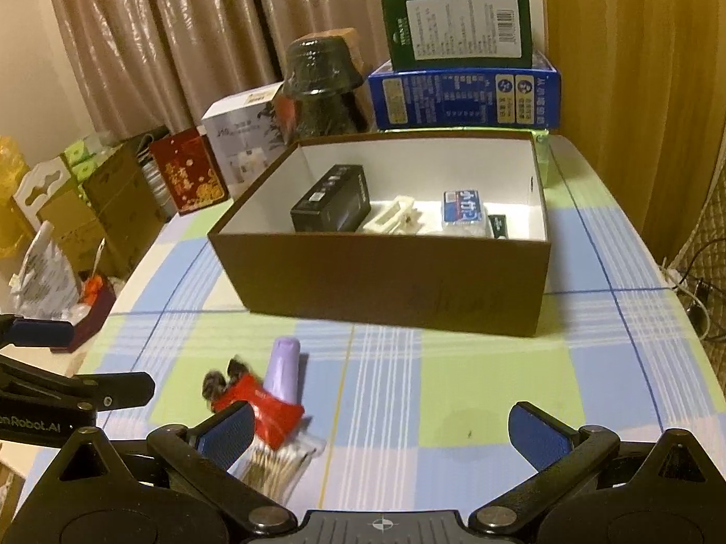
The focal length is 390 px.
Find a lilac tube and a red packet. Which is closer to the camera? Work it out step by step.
Lilac tube: pixel (284, 367), depth ≈ 35.9 cm
Red packet: pixel (272, 411), depth ≈ 31.2 cm
Compare the depths: 31.2 < 35.9
Closer to the camera: red packet
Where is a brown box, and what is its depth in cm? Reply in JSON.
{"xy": [383, 279], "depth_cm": 36.0}
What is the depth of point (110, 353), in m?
0.45
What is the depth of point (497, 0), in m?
0.37
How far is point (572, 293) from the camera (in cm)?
39.9
